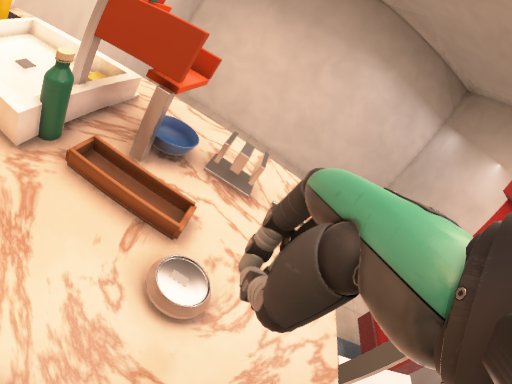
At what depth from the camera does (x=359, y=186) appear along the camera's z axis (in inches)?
4.28

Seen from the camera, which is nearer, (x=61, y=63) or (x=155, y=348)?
(x=155, y=348)

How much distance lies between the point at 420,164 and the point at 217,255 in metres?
3.594

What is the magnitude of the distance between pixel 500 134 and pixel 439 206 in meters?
1.128

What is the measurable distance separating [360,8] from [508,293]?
11.758 ft

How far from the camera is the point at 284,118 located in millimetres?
3359

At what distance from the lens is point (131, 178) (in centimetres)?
40.6

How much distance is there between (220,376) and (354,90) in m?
3.426

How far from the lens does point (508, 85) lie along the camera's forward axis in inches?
62.04

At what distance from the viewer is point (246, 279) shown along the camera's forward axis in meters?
0.177

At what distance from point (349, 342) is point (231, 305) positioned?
1770 millimetres

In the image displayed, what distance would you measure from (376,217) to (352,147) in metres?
3.609

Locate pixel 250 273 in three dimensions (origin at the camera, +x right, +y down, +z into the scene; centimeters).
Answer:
(-0.4, 5.7, 17.5)

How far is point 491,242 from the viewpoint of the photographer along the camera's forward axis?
0.048m

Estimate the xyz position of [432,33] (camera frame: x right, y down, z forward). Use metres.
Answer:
(2.098, -1.884, 2.156)

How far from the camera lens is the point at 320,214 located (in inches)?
4.86

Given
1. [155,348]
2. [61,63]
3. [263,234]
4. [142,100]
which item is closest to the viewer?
[263,234]

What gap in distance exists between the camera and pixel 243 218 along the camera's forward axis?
523mm

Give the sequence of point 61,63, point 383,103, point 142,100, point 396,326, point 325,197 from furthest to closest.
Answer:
point 383,103
point 142,100
point 61,63
point 325,197
point 396,326

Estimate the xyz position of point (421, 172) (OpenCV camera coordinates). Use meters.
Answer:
(2.230, -0.263, 2.984)

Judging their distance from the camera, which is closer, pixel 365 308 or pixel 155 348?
pixel 155 348

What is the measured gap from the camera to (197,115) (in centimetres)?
76.7

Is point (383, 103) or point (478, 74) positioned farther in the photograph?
point (383, 103)
